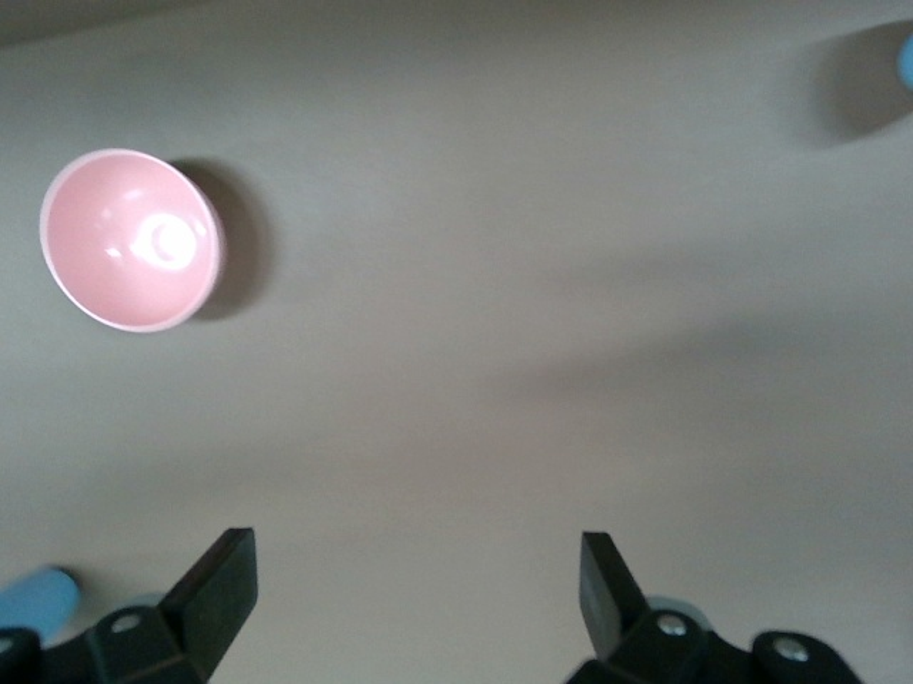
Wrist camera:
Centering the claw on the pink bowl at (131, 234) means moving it 257 mm left and 116 mm up.
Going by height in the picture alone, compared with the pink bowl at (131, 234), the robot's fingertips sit lower.
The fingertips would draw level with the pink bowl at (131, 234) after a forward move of 306 mm.
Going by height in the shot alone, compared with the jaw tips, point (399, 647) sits lower.
